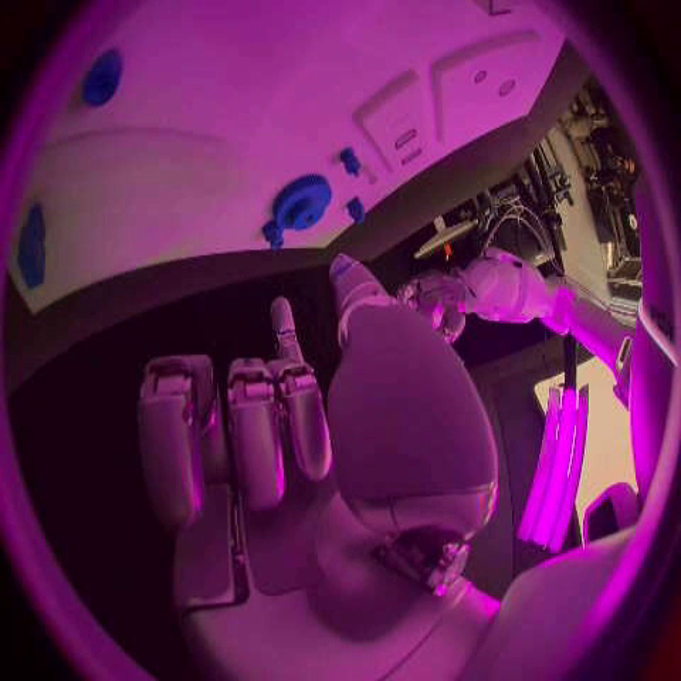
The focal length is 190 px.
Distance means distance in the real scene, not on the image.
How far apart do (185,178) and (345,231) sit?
293mm

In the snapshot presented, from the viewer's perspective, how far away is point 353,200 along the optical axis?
0.231 m

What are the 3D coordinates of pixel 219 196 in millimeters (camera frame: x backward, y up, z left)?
(-115, 87, 86)

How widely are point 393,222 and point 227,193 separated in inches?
15.73

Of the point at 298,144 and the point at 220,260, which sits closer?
the point at 298,144

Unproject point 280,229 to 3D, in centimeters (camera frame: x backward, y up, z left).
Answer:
(-18.8, 9.5, 5.7)

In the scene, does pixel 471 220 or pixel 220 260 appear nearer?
pixel 220 260

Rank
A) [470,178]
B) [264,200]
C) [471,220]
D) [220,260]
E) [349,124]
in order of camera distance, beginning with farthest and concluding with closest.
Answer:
[471,220] → [470,178] → [220,260] → [264,200] → [349,124]

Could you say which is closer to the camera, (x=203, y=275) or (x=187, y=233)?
(x=187, y=233)

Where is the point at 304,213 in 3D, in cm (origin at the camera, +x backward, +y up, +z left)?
(-16.5, 9.5, 2.7)

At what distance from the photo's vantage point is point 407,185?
0.838ft

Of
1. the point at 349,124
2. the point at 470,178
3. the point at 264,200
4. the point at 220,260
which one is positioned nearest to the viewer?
the point at 349,124

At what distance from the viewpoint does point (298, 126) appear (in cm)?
9.8

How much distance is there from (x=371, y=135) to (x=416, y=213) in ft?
1.220

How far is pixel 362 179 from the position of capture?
7.69 inches

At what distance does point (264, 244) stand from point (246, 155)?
12.7cm

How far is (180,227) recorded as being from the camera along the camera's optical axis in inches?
4.48

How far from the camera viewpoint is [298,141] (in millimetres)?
109

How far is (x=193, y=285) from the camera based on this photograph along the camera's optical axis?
21.5 cm

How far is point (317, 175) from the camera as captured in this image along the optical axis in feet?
0.503

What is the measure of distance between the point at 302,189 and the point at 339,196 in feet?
0.264

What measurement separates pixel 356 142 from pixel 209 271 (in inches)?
8.04

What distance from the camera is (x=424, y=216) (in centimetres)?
47.6
